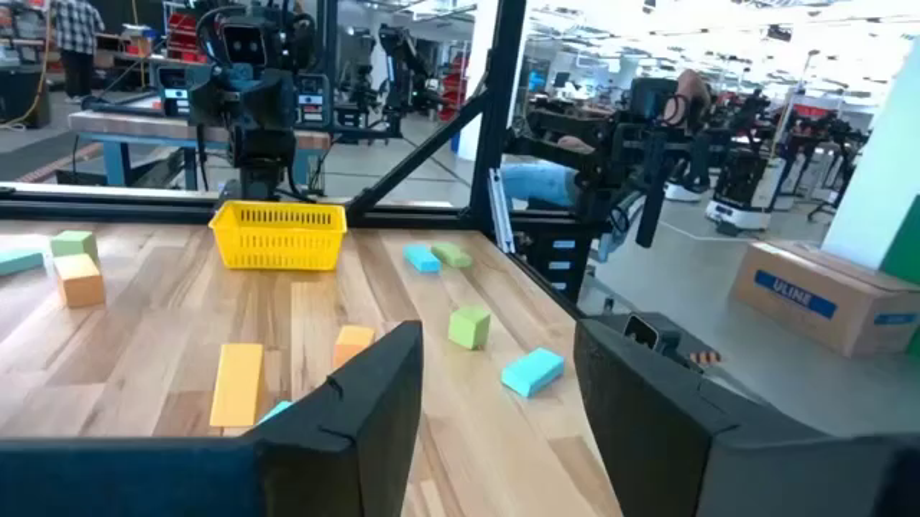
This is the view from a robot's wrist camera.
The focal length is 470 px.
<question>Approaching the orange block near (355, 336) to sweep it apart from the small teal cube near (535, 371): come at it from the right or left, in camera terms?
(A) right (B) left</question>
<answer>(A)</answer>
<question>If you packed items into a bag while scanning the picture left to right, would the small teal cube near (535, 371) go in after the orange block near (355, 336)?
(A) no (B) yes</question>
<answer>(B)</answer>
